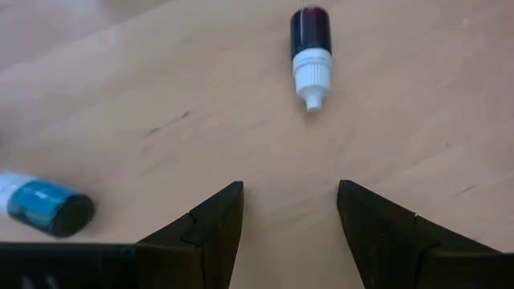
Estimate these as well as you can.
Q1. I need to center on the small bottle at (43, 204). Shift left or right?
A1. That's left.

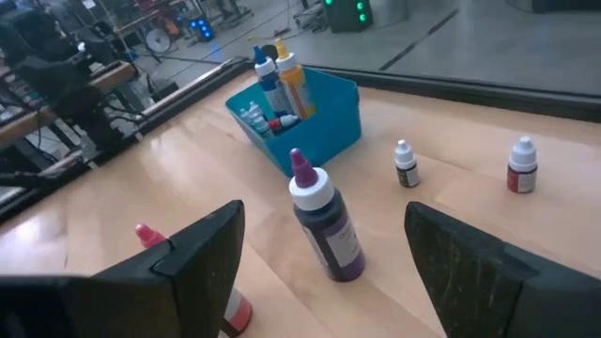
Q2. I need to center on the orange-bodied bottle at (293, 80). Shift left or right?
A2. That's left.

